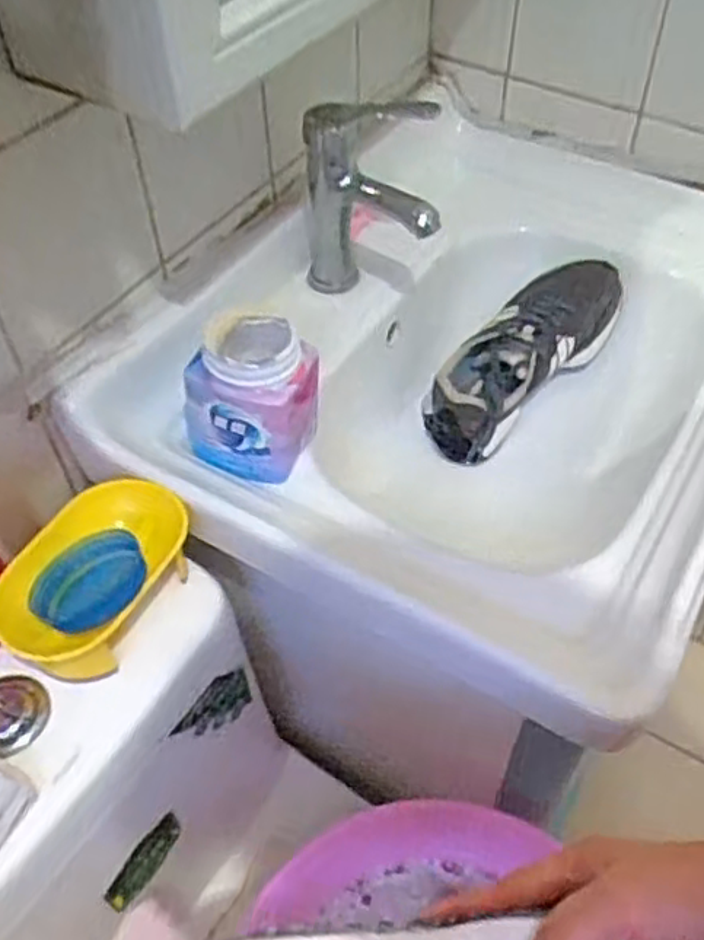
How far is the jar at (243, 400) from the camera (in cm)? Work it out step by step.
Opposite edges: (251, 314), (251, 481)
Physical size ≈ 13.2 cm
Size in the image = 481 - 314 = 167 px
Focal length ≈ 840 px
Distance = focal length · physical size / size in the image = 840 · 13.2 / 167 = 66.4 cm
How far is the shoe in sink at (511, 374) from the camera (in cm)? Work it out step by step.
Opposite edges: (432, 441), (615, 267)
Physical size ≈ 25.9 cm
Size in the image = √((615 - 432)² + (441 - 267)²) = 253 px
Distance = focal length · physical size / size in the image = 840 · 25.9 / 253 = 86.0 cm
